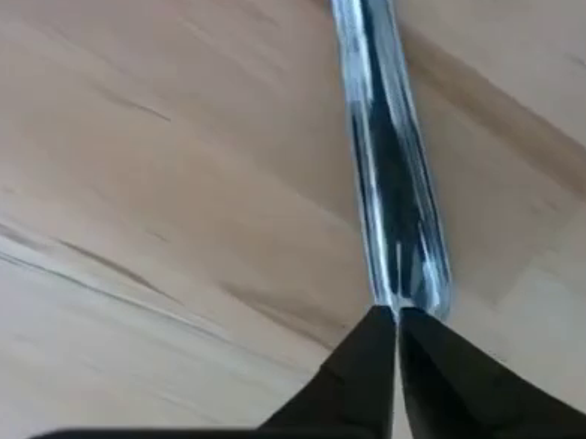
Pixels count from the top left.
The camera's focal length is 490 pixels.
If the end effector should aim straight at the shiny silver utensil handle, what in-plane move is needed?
0cm to the left; 3cm up
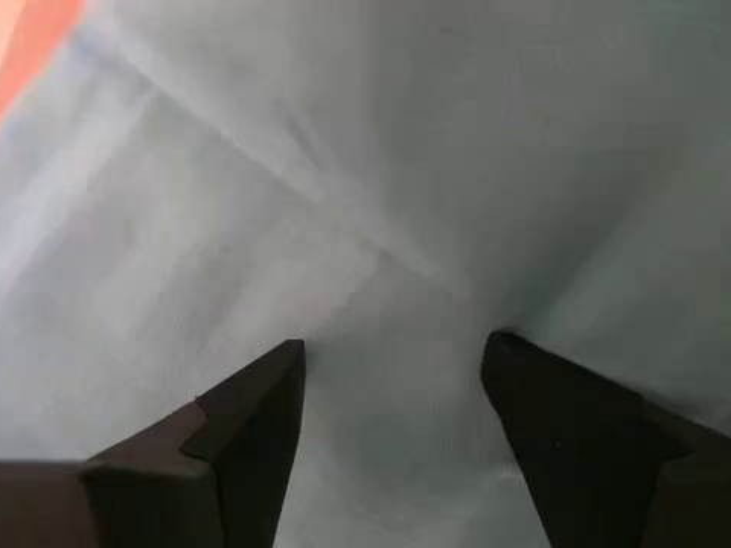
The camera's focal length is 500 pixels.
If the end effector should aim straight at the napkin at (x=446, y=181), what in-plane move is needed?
1cm to the right; 4cm up
